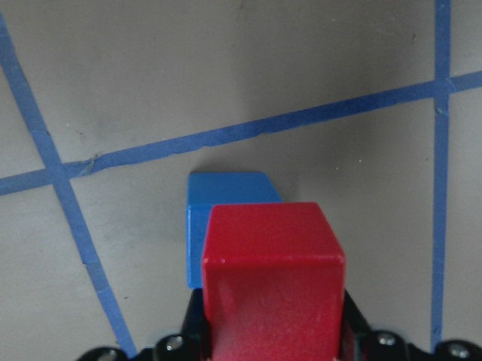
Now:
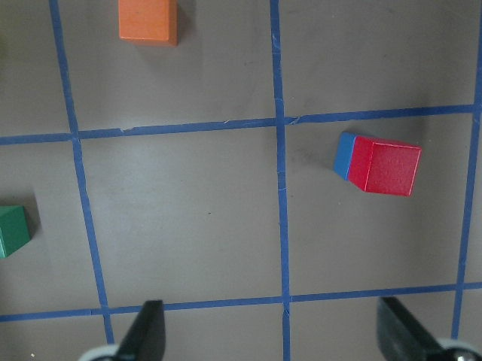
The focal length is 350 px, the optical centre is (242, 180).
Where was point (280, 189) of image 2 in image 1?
[101, 290]
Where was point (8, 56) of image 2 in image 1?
out of view
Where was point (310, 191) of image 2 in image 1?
[159, 283]
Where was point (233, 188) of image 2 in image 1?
[10, 305]
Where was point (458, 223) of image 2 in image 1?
[427, 283]
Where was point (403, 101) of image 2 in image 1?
[298, 97]
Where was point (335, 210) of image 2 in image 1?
hidden
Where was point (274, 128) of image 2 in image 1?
[50, 188]
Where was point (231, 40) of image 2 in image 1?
out of view
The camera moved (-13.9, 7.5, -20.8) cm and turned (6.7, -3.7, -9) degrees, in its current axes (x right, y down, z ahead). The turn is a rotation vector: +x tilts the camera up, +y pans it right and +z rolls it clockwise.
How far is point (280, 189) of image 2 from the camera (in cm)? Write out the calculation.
Match in image 1: (101, 290)
Lens distortion: small
With the camera's turn undone = (101, 290) rotated by (-6.7, 3.7, 9) degrees = (103, 311)
Parallax in x = 103 - 280 = -177 px
Pixels from centre = 103 - 242 = -139 px
Depth = (focal length · move right - pixels from centre · move ahead) / parallax = (350 · (-13.9) - (-139) · (-20.8)) / (-177) = (-4865 - 2891.2) / (-177) = -7756.2 / (-177) = 43.8 cm
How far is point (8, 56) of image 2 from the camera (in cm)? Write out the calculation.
Match in image 1: out of view, so can't triangulate
Estimated depth ≈ 39.4 cm
